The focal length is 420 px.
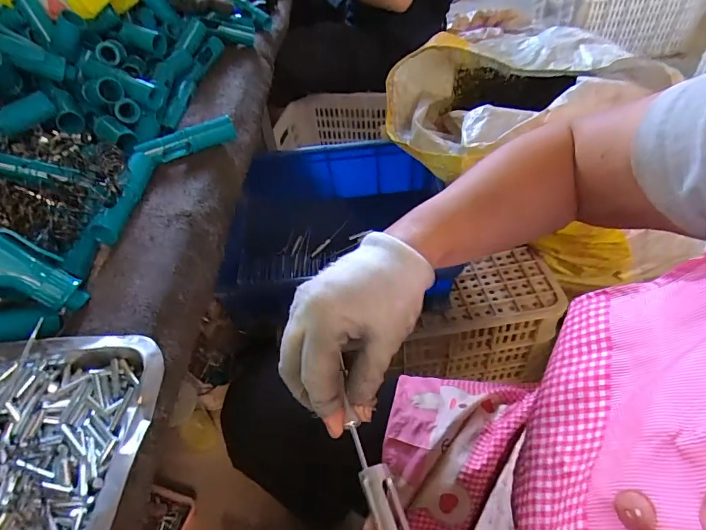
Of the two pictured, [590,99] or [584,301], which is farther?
[590,99]

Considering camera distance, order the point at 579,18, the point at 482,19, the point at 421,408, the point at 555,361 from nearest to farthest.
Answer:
the point at 555,361 < the point at 421,408 < the point at 482,19 < the point at 579,18

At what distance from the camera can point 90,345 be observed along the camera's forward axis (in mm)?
306

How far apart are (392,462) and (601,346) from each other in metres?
0.23

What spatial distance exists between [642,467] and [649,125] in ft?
0.68

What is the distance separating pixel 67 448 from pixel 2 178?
1.130ft

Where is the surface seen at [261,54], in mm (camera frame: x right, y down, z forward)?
(-176, -403, 814)

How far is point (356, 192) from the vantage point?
2.854 feet

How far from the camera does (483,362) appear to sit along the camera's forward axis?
0.83 m

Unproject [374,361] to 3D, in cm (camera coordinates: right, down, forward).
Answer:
(1.3, 6.0, 26.2)

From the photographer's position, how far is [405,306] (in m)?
0.26

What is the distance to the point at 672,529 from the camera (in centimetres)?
15.4

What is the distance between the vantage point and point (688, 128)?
0.24 metres

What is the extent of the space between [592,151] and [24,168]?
0.55 m

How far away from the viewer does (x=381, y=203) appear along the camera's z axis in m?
0.90

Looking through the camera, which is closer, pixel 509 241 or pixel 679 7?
pixel 509 241

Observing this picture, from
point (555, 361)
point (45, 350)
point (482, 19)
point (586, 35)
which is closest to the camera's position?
point (555, 361)

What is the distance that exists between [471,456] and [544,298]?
1.453 ft

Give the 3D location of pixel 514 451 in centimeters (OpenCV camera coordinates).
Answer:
(14.7, 16.9, 38.6)

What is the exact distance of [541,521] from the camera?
212mm

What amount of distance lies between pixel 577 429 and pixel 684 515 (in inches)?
2.83

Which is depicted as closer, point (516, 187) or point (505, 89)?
point (516, 187)

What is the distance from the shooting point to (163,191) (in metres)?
0.48
